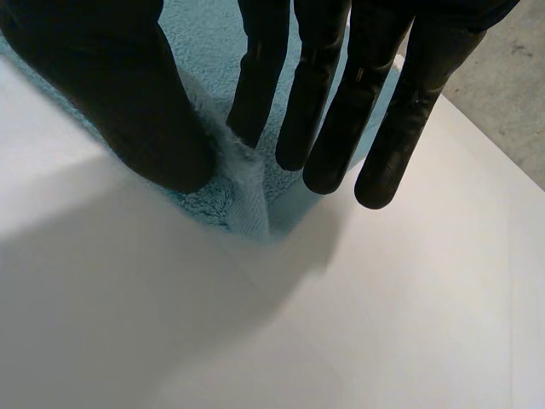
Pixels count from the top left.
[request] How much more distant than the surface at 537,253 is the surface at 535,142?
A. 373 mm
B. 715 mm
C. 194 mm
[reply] C.
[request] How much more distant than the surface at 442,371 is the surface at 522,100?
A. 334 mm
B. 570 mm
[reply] A.
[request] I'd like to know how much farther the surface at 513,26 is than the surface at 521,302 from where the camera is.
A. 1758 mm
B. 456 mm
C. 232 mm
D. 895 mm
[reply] C.
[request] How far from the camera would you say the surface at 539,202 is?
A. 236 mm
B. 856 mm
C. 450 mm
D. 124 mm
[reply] C.
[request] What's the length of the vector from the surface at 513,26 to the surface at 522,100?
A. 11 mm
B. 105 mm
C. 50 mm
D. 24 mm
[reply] B.
